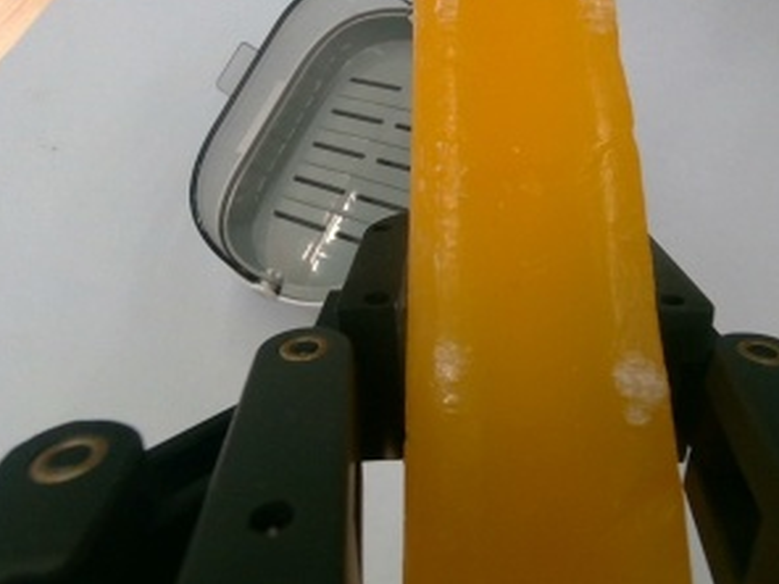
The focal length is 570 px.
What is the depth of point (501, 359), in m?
0.07
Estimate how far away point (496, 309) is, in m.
0.08
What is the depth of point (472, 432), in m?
0.07
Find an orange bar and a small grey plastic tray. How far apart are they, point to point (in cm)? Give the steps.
Orange bar: at (546, 503), depth ≈ 6.9 cm
Small grey plastic tray: at (301, 167), depth ≈ 22.6 cm
Offset across the image ≈ 10.3 cm
Depth offset = 22.6 − 6.9 = 15.7 cm
Total distance = √(offset across the image² + depth offset²) = √(10.3² + 15.7²) = 18.8 cm
